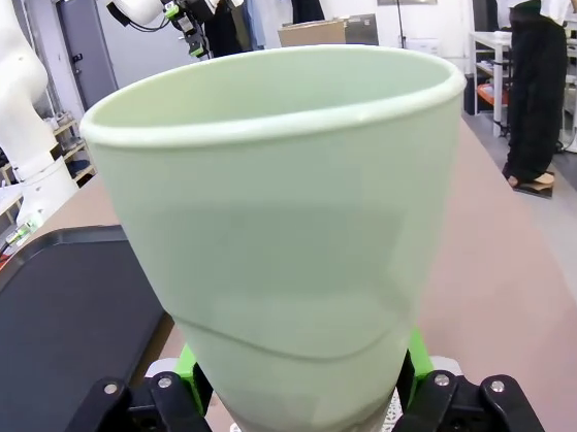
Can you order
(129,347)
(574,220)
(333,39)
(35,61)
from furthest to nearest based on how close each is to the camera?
1. (574,220)
2. (35,61)
3. (333,39)
4. (129,347)

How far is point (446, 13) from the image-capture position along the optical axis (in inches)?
124.70

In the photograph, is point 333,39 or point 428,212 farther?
point 333,39

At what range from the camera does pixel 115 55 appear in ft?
12.070

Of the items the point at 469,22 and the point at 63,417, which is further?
the point at 469,22

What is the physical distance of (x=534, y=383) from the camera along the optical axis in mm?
157

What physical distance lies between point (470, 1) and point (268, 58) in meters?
4.079

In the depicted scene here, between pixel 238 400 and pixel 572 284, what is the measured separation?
160.2cm

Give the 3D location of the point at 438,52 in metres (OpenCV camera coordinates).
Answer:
(1.522, -1.697, 3.392)

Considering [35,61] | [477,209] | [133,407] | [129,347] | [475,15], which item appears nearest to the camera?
[133,407]

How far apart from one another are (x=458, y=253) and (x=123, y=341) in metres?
0.252

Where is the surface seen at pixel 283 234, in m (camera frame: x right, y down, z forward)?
(-0.001, 0.003, 0.058)

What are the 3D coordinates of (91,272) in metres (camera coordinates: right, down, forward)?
(-0.188, 0.053, 0.321)

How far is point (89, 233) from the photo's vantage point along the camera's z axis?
377 mm

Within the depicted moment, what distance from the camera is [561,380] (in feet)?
0.496

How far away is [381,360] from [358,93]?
74 mm

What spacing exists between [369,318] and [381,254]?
1.7cm

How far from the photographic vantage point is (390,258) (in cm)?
6.7

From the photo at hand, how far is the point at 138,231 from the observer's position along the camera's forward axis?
0.064 meters

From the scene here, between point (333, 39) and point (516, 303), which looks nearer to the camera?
point (516, 303)

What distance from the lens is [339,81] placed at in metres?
0.106

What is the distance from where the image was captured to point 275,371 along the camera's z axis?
0.261 ft

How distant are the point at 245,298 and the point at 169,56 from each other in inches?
166.40
